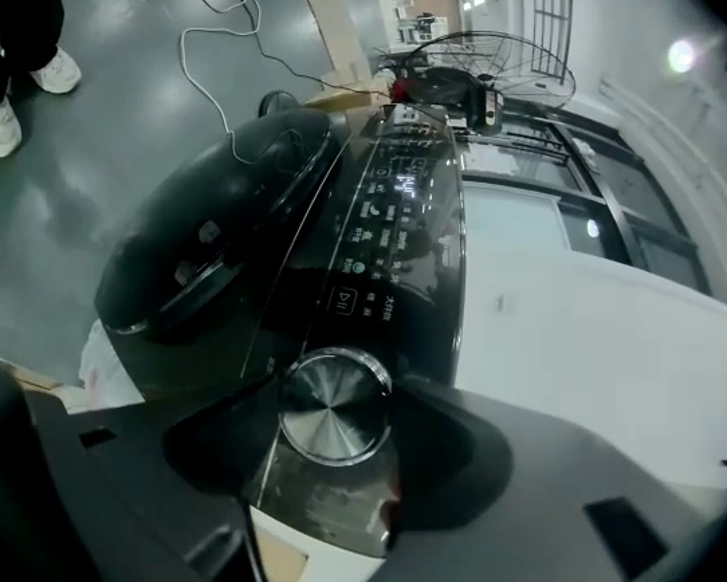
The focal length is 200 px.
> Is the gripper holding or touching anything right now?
It seems to have its jaws around the round knob on the appliance's control panel.
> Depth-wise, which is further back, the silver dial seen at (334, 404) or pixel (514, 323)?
Pixel (514, 323).
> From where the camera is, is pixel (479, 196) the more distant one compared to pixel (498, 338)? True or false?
True.
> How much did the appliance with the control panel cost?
I can't tell its price from the photo.
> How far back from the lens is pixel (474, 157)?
1732 mm.
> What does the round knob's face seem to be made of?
Brushed metal, or something finished to look like it
